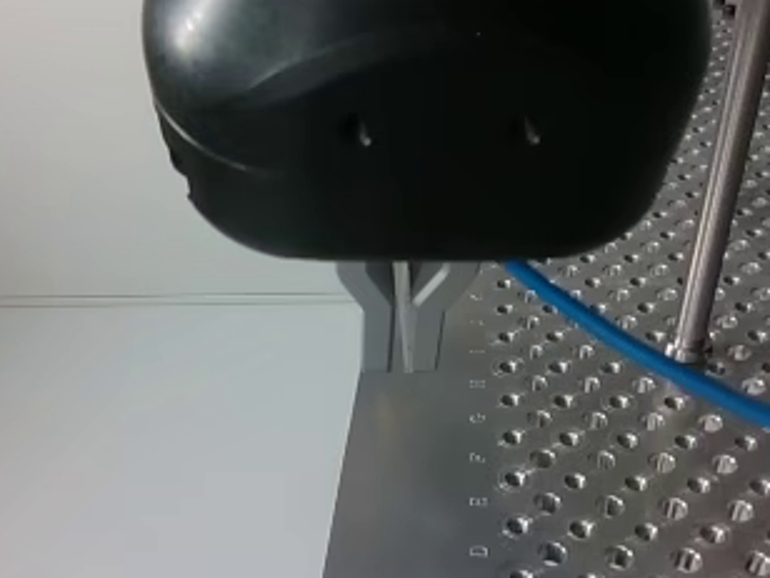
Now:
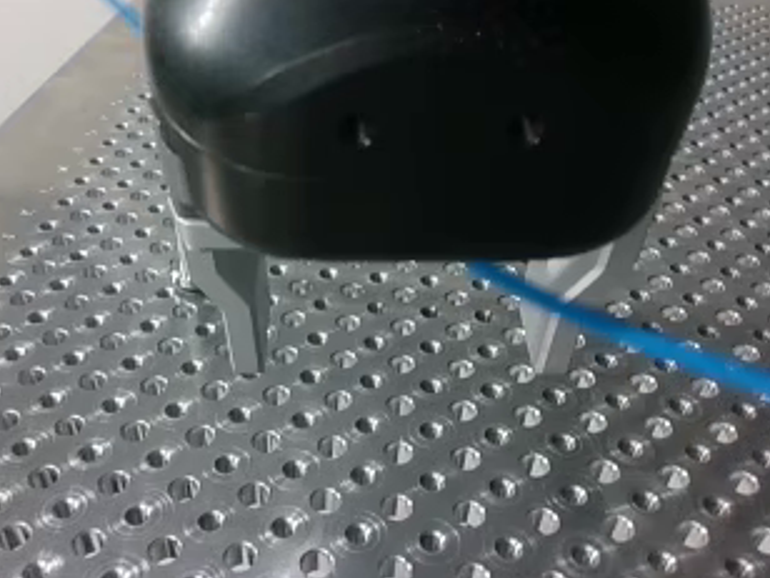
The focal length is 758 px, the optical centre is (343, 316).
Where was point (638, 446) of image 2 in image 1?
out of view
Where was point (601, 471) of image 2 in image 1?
out of view
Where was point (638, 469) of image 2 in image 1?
out of view
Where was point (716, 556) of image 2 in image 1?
out of view
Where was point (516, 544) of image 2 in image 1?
out of view
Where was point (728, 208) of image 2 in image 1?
out of view
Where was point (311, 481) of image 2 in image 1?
out of view
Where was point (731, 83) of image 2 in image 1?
out of view
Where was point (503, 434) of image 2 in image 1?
out of view
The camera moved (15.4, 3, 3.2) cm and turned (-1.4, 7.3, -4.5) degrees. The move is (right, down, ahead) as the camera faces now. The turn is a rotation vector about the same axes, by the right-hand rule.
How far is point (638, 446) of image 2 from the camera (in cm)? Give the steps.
Same point in image 1: out of view, so can't triangulate
Depth by eye: about 23.3 cm
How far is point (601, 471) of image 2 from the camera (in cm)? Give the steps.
Same point in image 1: out of view, so can't triangulate
Depth by eye: about 22.6 cm
